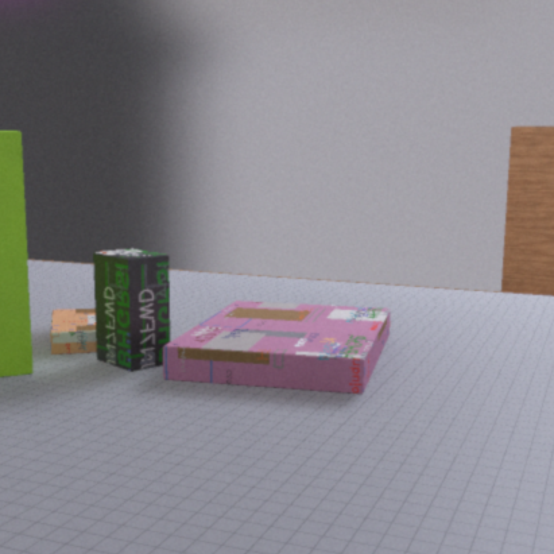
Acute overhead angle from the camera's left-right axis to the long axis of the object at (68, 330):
76 degrees
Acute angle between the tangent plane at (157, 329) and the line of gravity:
0 degrees
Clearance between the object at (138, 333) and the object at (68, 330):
16 mm
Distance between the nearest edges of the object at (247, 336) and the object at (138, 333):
9 mm
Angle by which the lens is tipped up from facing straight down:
81 degrees
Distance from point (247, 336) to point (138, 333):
71 mm
